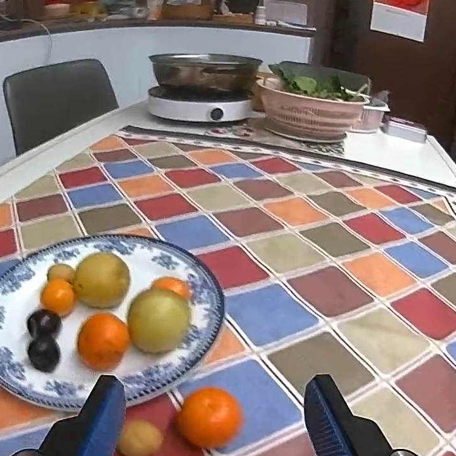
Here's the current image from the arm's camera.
Query: Numbering the items starting from the image's left edge, which gets number 1, the tangerine @ [210, 419] or the small tan fruit @ [139, 442]?
Result: The small tan fruit
Query: Pulling the pink basket @ [321, 120] to centre it in the picture: is the leading edge its left or right side?
Result: Left
Query: Nudge the tangerine @ [210, 419] a little leftward in the picture: are the small tan fruit @ [139, 442] and the tangerine @ [210, 419] then further apart or closer together?
Result: Closer together
Query: For the slowest grab of the plate @ [146, 375], should the gripper parked at the left or right edge of the picture be used?
Result: Right
